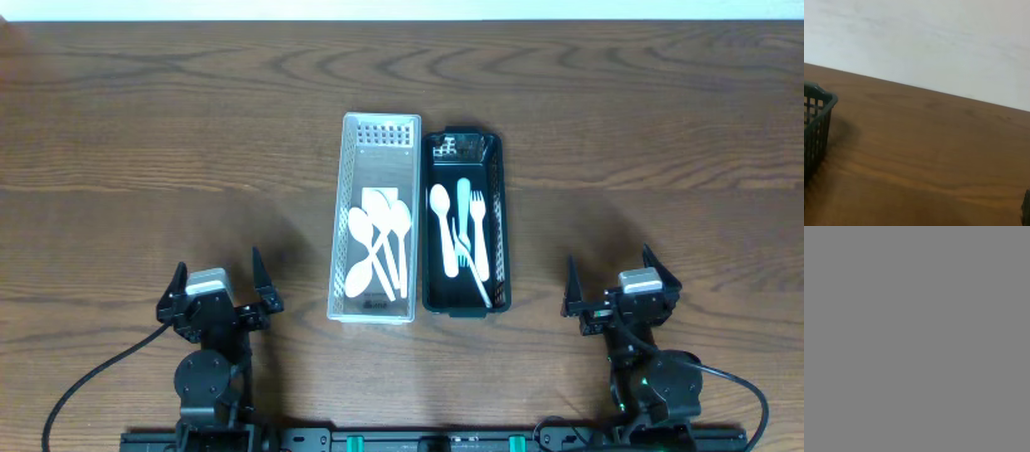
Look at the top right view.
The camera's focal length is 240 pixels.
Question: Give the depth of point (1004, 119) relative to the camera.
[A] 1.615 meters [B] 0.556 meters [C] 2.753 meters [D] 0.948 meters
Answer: [B] 0.556 meters

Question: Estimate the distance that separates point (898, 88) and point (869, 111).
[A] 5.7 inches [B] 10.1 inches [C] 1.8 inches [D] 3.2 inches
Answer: [A] 5.7 inches

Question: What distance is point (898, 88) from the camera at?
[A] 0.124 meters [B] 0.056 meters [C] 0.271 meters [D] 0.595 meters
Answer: [D] 0.595 meters

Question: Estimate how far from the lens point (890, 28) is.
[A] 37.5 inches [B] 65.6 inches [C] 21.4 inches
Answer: [C] 21.4 inches

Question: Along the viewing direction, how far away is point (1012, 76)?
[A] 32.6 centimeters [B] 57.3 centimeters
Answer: [B] 57.3 centimeters

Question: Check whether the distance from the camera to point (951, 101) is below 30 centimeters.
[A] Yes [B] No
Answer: [B] No

